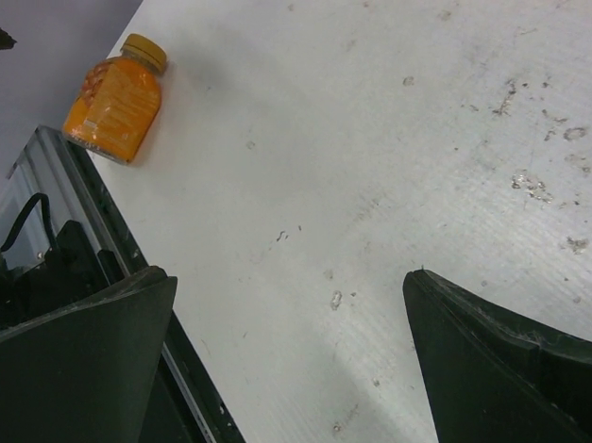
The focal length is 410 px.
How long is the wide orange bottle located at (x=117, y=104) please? Around 4.6 inches
